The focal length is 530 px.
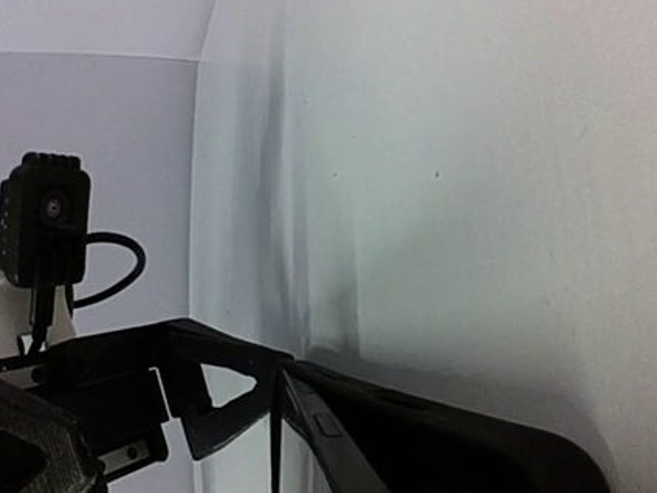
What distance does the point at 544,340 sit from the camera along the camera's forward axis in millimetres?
79

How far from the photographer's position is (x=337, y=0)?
176mm

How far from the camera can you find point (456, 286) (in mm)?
104

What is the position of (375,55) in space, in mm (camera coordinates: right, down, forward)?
(13, -54, 144)

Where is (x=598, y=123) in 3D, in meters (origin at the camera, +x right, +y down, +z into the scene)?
(0.039, -0.018, 0.069)

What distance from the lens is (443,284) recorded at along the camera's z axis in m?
0.108

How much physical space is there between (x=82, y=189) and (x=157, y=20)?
55.1cm

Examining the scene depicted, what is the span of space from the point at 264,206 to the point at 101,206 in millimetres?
520

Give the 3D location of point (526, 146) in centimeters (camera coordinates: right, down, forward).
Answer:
(3.3, -1.7, 8.5)

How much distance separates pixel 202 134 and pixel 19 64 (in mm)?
351

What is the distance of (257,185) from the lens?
283 mm

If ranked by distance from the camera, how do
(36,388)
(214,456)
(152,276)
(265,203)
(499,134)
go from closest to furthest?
(499,134) < (36,388) < (265,203) < (214,456) < (152,276)

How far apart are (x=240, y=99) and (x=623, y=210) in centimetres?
32.1

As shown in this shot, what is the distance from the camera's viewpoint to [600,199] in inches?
2.70

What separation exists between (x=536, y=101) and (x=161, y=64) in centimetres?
78.6

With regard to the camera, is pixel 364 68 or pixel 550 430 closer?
pixel 550 430

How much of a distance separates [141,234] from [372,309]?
0.635m

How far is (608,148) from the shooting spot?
0.067 meters

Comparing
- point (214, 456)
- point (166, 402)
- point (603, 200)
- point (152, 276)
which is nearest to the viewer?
point (603, 200)

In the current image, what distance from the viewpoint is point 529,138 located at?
84 mm

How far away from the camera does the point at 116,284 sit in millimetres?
663

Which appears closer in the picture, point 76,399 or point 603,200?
point 603,200
